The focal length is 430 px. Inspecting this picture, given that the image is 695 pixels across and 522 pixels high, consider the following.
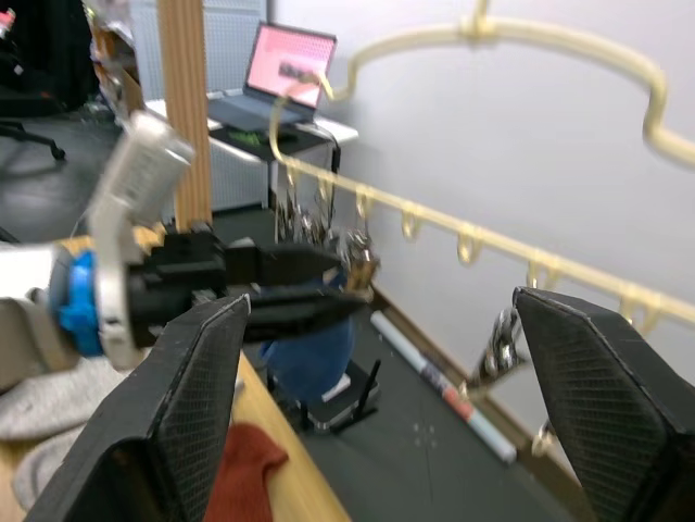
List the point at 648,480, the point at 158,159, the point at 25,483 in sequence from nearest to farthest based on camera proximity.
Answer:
the point at 648,480 < the point at 158,159 < the point at 25,483

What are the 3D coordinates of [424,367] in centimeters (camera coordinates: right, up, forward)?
(22.5, -32.4, 128.3)

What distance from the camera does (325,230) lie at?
0.843 feet

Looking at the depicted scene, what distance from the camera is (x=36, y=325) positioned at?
0.558ft

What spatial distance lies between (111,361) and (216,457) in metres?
0.128

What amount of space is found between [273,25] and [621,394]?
1.440m

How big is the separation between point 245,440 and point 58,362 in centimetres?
21.2

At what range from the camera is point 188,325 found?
0.270 feet

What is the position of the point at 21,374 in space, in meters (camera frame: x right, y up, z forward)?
(-0.139, -0.049, 0.178)

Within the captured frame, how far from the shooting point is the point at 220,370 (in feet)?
0.279

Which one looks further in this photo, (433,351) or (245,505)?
(433,351)

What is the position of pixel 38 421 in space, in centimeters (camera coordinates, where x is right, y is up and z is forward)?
(-25.5, -13.2, 34.4)

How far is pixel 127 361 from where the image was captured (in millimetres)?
186

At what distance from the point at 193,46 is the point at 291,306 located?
1.121 ft

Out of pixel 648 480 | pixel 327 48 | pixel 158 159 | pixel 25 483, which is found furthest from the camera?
pixel 327 48

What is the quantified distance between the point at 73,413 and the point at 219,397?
0.355 metres

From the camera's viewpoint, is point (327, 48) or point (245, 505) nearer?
point (245, 505)

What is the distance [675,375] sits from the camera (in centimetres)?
6.6

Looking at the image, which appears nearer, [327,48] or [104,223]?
[104,223]

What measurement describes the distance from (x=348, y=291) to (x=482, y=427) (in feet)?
3.509

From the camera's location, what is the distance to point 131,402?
63 millimetres

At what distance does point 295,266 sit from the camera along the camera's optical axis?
23.7cm

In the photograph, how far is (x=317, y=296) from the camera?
0.716 feet
